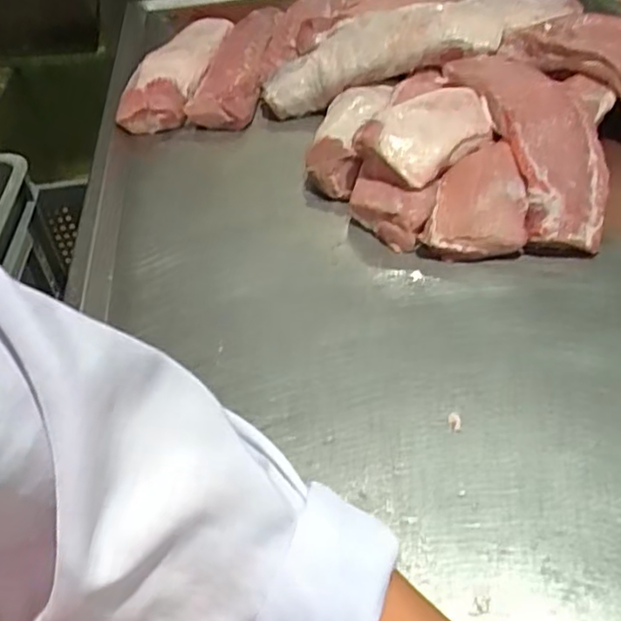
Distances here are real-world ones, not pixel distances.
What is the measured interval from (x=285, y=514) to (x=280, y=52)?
1.161 meters

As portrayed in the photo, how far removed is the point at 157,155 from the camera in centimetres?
110.8

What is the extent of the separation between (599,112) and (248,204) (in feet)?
1.868

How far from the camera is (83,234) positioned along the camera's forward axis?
97.0 cm

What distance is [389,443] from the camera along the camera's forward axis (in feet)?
2.095

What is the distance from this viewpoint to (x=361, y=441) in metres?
0.642

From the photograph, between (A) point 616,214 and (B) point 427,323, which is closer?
(B) point 427,323

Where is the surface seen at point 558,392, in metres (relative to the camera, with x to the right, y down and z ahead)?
(0.262, 0.086, 0.671)

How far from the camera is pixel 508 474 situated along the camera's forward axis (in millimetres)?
599

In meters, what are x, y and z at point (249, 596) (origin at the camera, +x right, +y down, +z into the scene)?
(-0.029, 0.136, 0.302)

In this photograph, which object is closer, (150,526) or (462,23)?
(150,526)

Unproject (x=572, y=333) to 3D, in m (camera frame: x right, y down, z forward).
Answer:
(0.298, 0.026, 0.722)

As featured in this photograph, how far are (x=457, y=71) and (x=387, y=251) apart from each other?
17.42 inches

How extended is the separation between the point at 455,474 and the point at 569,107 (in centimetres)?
60.2

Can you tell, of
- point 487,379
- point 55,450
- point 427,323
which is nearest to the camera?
point 55,450

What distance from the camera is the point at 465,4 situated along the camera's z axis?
1.217 metres

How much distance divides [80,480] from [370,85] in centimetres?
106.3

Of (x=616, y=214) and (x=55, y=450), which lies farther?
(x=616, y=214)

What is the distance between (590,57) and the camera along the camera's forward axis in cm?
103.7

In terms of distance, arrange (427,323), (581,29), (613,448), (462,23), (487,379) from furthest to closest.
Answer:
(462,23), (581,29), (427,323), (487,379), (613,448)

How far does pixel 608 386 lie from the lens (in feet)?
2.192

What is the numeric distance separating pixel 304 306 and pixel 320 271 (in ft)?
0.239

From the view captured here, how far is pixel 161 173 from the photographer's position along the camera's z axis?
1.059m
